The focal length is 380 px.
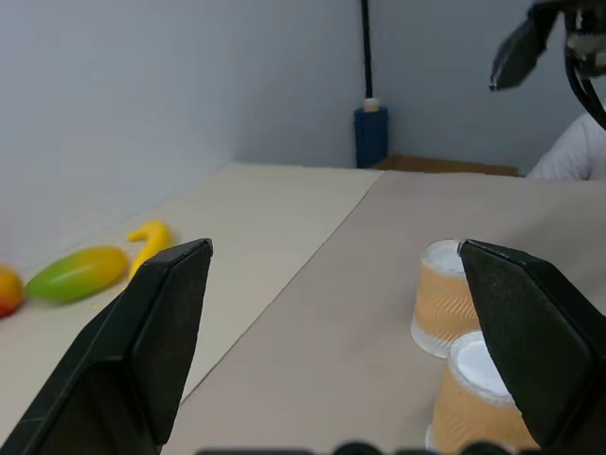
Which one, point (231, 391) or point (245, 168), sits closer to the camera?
point (231, 391)

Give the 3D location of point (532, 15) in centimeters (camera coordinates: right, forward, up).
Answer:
(14.2, 23.0, 13.3)

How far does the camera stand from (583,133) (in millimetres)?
890

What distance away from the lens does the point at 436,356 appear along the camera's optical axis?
32.2cm

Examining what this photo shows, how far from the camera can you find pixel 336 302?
1.326ft

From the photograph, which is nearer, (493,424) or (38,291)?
(493,424)

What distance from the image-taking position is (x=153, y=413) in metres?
0.066

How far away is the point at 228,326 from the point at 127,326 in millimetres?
341

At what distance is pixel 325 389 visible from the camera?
305 millimetres

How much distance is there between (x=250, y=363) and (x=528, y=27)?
32.9cm

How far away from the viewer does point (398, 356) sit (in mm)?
327

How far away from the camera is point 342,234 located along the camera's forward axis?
1.784 feet

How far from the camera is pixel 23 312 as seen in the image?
0.454 metres

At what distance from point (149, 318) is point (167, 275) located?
11 millimetres

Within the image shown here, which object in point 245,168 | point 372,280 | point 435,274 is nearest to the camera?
point 435,274

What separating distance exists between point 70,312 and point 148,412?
459 millimetres

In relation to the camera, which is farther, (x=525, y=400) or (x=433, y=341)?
(x=433, y=341)

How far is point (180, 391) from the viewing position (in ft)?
0.251

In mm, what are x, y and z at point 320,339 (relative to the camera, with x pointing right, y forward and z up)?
(16, 357, -106)

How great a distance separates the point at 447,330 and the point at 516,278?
26.0cm

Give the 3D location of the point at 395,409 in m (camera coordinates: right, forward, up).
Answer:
(0.069, 0.280, -0.136)

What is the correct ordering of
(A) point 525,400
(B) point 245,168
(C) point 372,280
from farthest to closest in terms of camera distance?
(B) point 245,168 → (C) point 372,280 → (A) point 525,400

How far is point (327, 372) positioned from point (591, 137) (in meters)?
0.924
